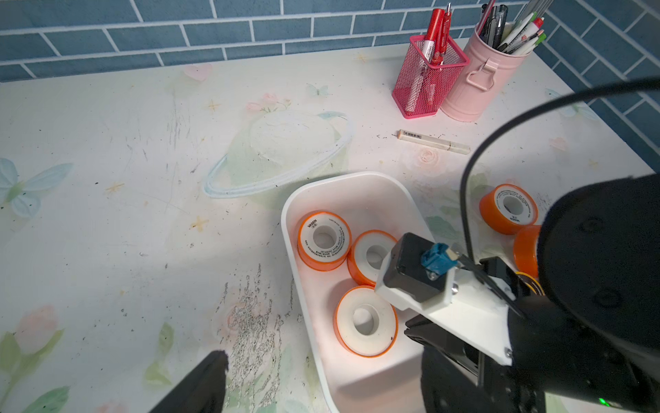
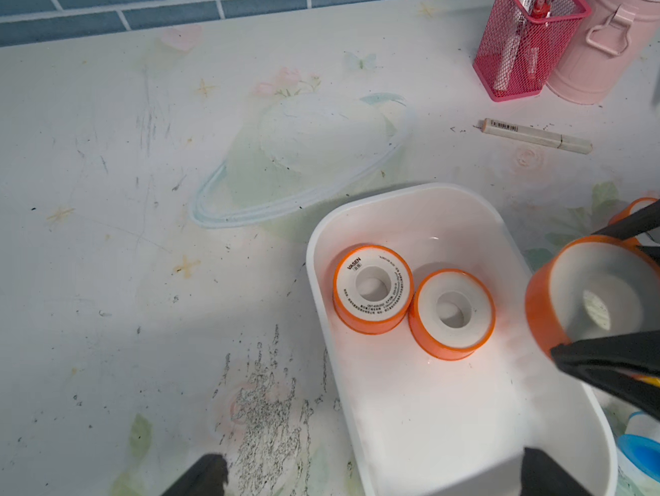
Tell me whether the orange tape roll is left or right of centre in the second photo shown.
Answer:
Right.
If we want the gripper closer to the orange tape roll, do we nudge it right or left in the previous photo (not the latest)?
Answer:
Right.
